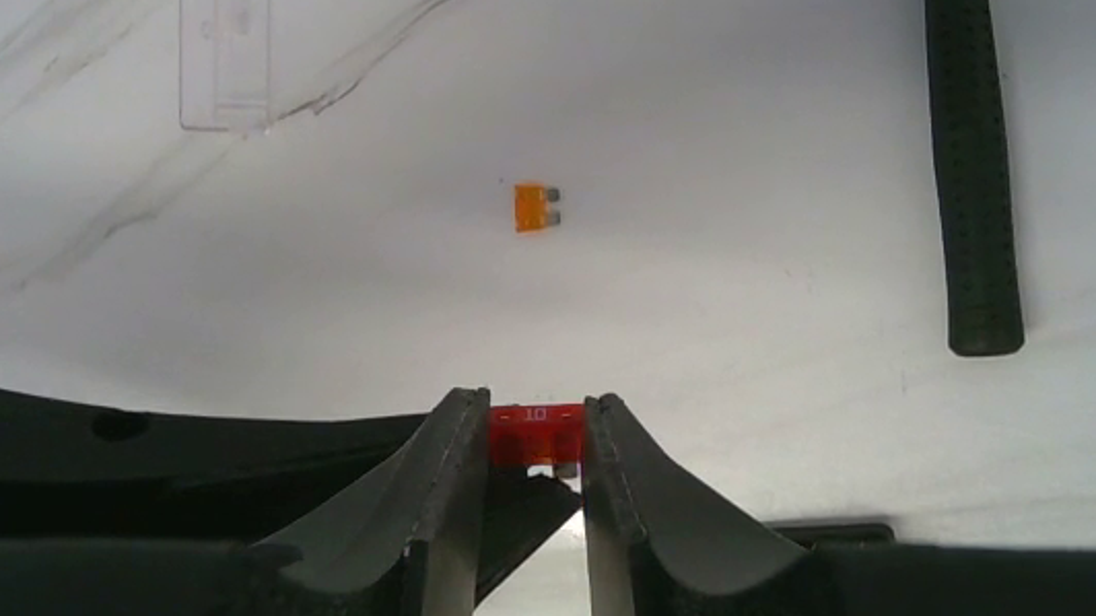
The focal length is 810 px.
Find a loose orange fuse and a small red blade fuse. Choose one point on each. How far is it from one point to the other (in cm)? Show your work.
Loose orange fuse: pixel (538, 207), depth ≈ 32.2 cm
Small red blade fuse: pixel (536, 415), depth ≈ 15.1 cm
Offset across the image ≈ 6.1 cm
Depth offset = 32.2 - 15.1 = 17.1 cm
Distance = sqrt(offset across the image^2 + depth offset^2) = sqrt(6.1^2 + 17.1^2) = 18.2 cm
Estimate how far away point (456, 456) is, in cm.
10.7
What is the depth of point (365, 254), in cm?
36.9
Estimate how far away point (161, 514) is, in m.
0.150
